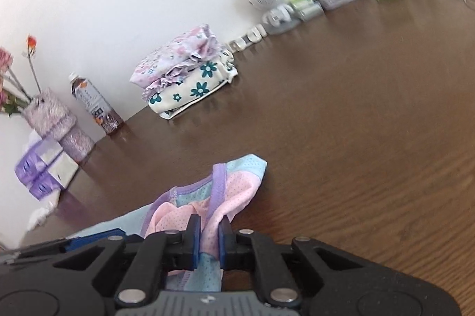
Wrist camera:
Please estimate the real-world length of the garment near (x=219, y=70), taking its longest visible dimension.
Looks like 17.0 cm.
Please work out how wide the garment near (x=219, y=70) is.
That'd be about 4.9 cm.
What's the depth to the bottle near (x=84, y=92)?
Maybe 63.4 cm.
